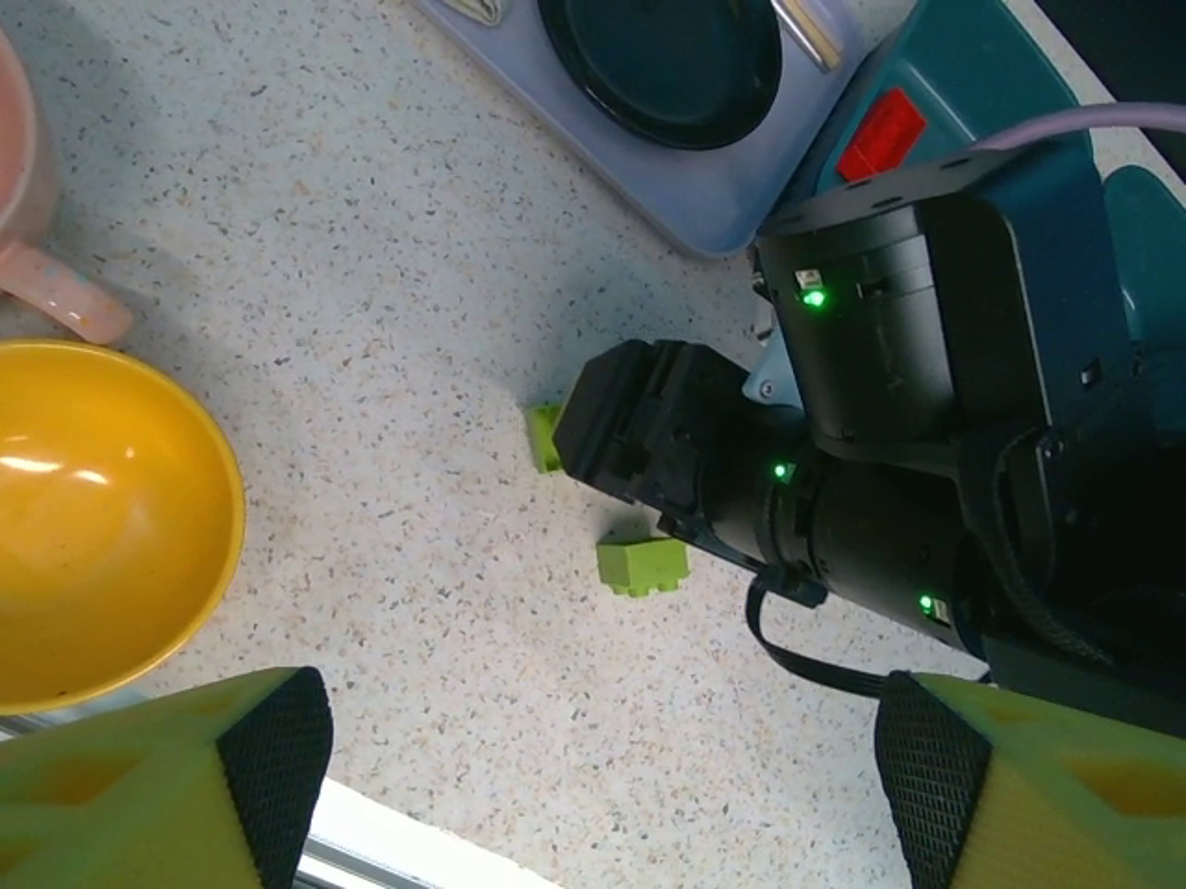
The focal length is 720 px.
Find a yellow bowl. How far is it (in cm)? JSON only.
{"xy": [121, 482], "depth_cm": 26.2}
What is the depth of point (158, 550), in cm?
26.1
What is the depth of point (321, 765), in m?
0.09
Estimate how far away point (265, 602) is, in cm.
28.8
